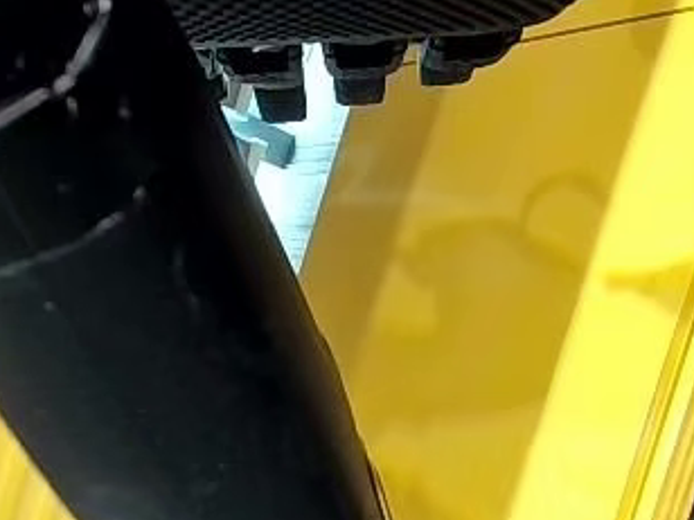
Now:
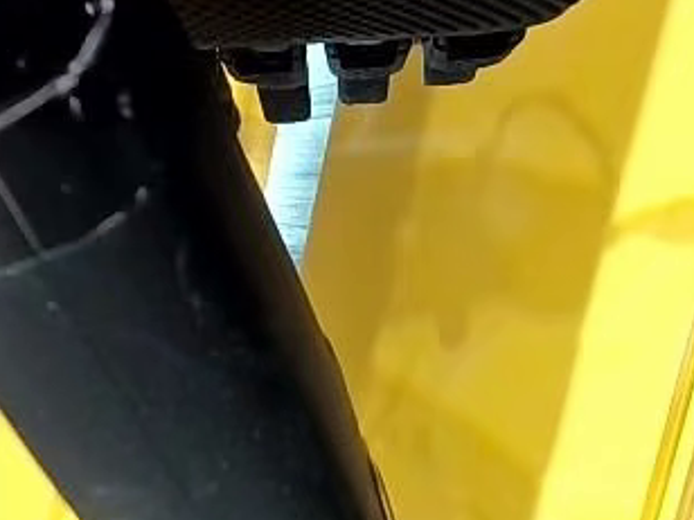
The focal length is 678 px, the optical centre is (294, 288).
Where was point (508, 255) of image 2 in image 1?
[481, 313]
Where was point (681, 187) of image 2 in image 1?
[650, 256]
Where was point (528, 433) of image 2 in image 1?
[487, 495]
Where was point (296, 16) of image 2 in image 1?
on the gripper
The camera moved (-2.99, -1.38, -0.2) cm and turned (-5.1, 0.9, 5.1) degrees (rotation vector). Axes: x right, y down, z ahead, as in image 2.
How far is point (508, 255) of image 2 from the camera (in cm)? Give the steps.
In image 1: (481, 313)
Lens distortion: small
Without the rotation = (481, 313) rotated by (5.1, -0.9, -5.1) degrees = (469, 236)
Disparity in x = 469 - 508 = -39 px
Pixels from centre = 469 - 294 = 175 px
Depth = (focal length * move right - pixels from centre * move ahead) / disparity = (678 * (-2.99) - 175 * (-0.2)) / (-39) = (-2027.22 - (-35)) / (-39) = -1992.22 / (-39) = 51.1 cm
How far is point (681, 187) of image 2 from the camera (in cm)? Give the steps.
In image 1: (650, 256)
Lens distortion: small
Without the rotation = (650, 256) rotated by (5.1, -0.9, -5.1) degrees = (633, 164)
Disparity in x = 633 - 681 = -48 px
Pixels from centre = 633 - 294 = 339 px
Depth = (focal length * move right - pixels from centre * move ahead) / disparity = (678 * (-2.99) - 339 * (-0.2)) / (-48) = (-2027.22 - (-67.8)) / (-48) = -1959.42 / (-48) = 40.8 cm
